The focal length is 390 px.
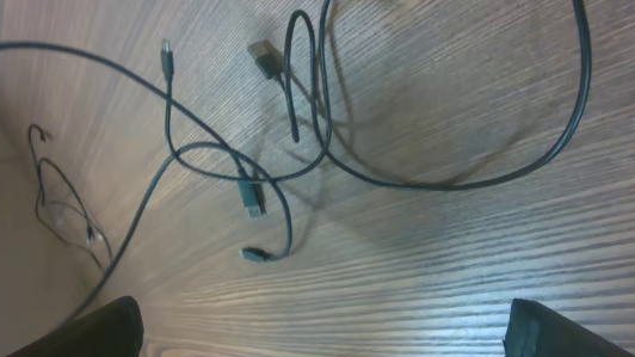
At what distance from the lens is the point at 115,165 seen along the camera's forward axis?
537mm

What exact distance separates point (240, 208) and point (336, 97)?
0.556 feet

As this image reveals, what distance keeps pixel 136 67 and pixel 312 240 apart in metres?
0.264

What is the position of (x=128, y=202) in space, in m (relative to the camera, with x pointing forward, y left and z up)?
(0.552, 0.265, -0.033)

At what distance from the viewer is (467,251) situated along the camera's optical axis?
0.241 metres

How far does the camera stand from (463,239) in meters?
0.240

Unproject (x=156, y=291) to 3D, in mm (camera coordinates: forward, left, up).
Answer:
(605, 247, -175)

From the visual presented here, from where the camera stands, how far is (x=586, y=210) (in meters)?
0.190

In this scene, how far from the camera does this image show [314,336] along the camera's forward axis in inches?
14.99

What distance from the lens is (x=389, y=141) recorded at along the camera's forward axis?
0.817ft

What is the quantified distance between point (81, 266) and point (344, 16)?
2.726 feet

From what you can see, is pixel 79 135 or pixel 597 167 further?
pixel 79 135

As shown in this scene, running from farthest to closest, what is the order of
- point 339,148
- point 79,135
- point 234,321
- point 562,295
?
1. point 79,135
2. point 234,321
3. point 339,148
4. point 562,295

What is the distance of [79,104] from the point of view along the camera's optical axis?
54.0 centimetres

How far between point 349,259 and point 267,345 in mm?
203

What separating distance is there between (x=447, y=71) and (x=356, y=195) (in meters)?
0.111

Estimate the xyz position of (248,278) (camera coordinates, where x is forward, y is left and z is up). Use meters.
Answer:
(0.419, 0.073, -0.107)

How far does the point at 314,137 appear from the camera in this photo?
11.35 inches

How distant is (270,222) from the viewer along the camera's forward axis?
1.180ft

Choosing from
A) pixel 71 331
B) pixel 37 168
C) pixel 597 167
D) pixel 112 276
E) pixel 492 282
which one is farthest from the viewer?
pixel 37 168

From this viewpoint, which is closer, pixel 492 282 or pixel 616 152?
pixel 616 152

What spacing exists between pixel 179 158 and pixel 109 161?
187mm
